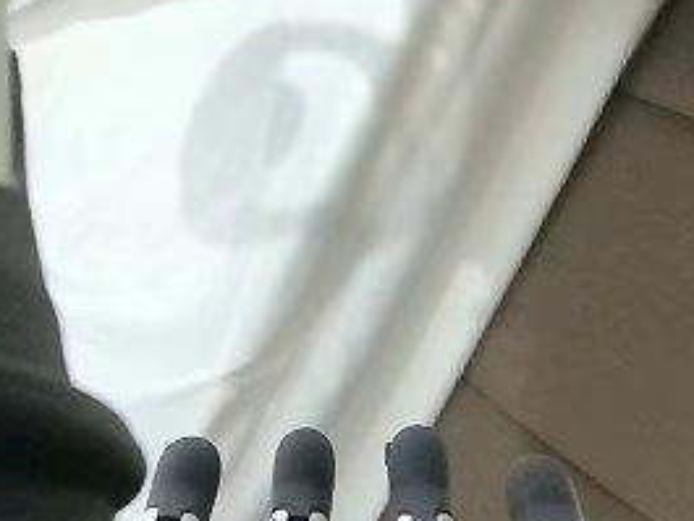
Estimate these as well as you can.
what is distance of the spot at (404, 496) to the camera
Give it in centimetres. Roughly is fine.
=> It's roughly 17 cm from the lens.
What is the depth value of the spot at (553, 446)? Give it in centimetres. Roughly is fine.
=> It's 49 cm away.
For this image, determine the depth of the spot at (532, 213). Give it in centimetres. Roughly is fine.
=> 52 cm.
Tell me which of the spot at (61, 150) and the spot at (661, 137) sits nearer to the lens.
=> It's the spot at (661, 137).
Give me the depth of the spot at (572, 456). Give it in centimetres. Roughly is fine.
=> 48 cm or so.
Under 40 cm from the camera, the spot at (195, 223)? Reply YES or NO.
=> NO.
